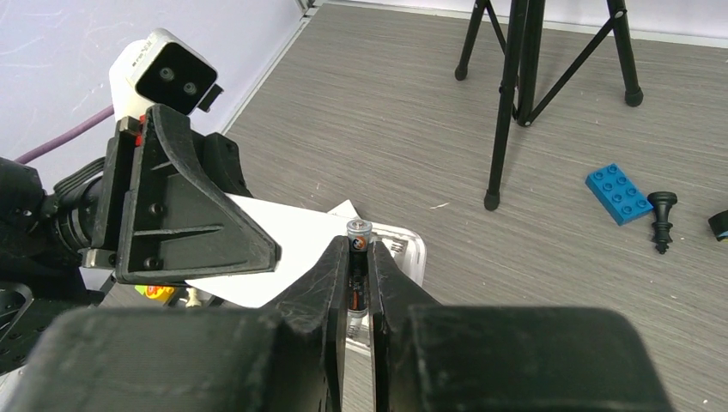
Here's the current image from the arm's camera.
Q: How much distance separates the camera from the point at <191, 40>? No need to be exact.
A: ~66 cm
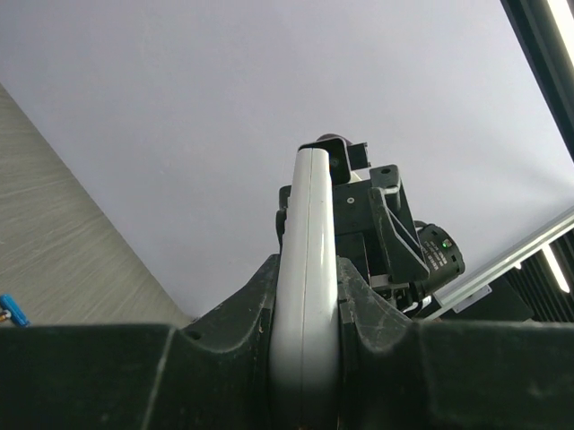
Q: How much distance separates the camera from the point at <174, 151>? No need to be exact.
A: ~79 cm
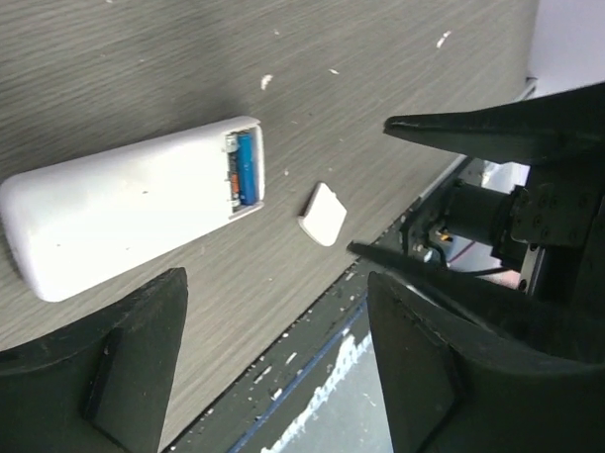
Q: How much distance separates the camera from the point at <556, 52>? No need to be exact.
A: ~63 cm
